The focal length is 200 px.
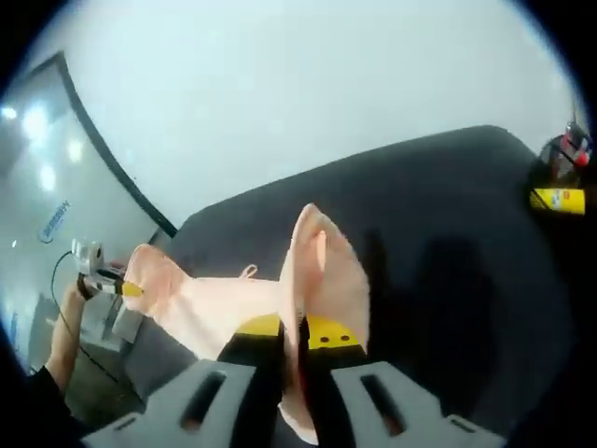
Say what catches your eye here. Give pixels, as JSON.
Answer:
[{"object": "towel", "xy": [321, 270]}]

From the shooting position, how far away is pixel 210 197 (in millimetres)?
687

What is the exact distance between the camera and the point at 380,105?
34.4 cm

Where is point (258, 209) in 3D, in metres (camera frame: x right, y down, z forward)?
(-0.098, -0.035, 0.487)

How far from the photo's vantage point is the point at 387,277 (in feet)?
0.67

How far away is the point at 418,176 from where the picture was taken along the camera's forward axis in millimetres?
286

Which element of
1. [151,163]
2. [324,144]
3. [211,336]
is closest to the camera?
[211,336]

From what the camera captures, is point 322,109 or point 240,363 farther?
point 322,109

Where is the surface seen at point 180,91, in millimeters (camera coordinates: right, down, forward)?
(-328, -370, 381)

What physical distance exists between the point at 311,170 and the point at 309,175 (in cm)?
2.2

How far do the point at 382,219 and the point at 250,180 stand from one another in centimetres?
43.8

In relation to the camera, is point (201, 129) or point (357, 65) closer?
point (357, 65)

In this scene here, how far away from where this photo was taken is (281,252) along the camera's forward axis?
331 millimetres

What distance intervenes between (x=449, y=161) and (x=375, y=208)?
0.591 ft

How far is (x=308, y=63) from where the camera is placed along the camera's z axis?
1.010 ft

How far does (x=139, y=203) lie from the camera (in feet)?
2.56

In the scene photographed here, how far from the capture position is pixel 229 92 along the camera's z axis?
1.262ft

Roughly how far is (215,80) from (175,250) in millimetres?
578
